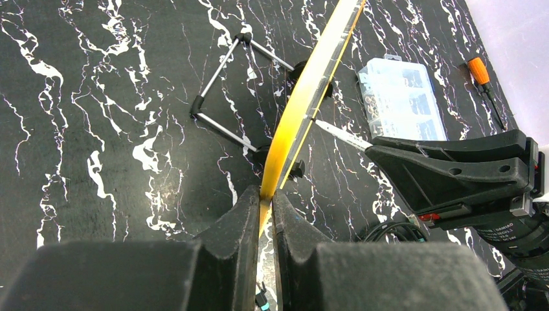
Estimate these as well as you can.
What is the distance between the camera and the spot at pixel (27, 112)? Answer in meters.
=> 0.286 meters
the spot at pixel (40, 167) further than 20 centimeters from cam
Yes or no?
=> yes
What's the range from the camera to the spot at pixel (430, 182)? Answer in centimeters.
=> 25.7 centimeters
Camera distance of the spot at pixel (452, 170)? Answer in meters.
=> 0.239 meters
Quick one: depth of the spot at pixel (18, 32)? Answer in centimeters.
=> 29.9 centimeters
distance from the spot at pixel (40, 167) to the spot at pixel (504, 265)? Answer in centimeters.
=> 76.3 centimeters
